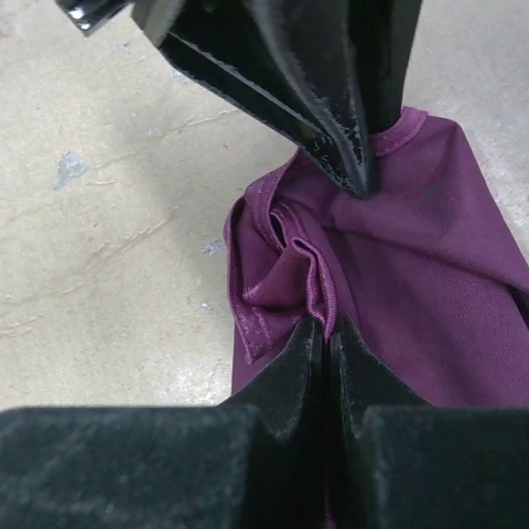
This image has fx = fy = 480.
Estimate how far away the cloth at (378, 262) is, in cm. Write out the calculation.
Real span ≈ 9.1 cm
Edge pixels: (229, 270), (522, 255)
Span in pixels = √((522 - 229)² + (270 - 255)²) = 293 px
Depth = focal length · real span / span in pixels = 480 · 9.1 / 293 = 14.9 cm
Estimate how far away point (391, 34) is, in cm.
11.6
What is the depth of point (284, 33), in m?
0.09
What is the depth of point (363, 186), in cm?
15.6
